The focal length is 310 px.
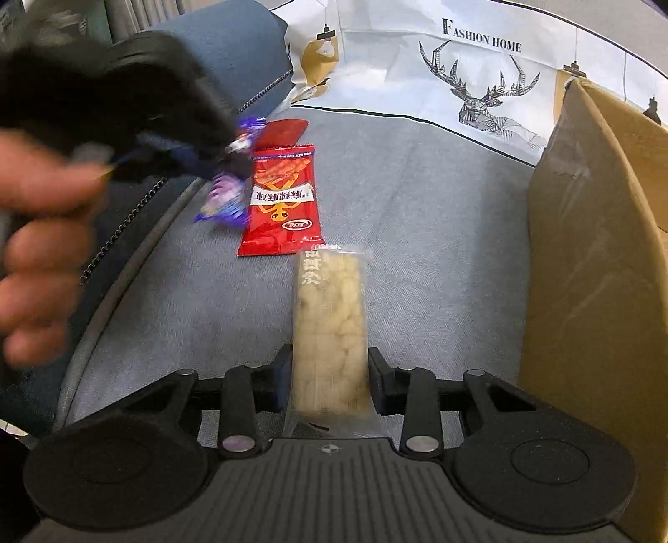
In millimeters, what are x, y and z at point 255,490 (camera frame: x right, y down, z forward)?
(-13, 36, 44)

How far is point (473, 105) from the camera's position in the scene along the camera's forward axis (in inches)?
14.35

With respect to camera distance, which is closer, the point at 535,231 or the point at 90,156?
the point at 90,156

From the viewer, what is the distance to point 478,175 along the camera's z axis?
0.910 feet

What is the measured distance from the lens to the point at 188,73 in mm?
99

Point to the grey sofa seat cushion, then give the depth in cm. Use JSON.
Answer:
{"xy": [439, 251], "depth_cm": 23.1}

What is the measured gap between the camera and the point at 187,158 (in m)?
0.16

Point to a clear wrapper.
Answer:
[330, 318]

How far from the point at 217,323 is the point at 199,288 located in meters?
0.04

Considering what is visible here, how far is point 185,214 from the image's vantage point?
10.99 inches

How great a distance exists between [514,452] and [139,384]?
0.740 ft

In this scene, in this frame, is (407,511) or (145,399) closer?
(407,511)

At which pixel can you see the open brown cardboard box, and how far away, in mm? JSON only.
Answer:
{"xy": [593, 272], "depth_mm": 113}

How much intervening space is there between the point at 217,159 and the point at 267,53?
0.947 feet

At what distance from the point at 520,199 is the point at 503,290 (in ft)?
0.38

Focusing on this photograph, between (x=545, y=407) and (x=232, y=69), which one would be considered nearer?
(x=545, y=407)

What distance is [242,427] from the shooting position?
6.3 centimetres

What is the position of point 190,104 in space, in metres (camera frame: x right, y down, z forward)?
(-0.063, -0.078, 0.112)

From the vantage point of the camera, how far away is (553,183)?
0.19 m

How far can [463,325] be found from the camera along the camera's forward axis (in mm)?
197
